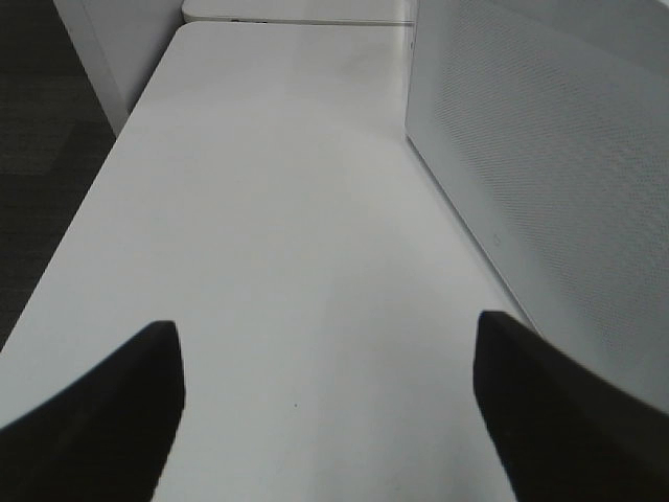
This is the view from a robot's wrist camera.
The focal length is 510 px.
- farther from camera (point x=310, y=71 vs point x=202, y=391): Point x=310, y=71
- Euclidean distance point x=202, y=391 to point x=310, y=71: 0.447 m
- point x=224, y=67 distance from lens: 0.694 m
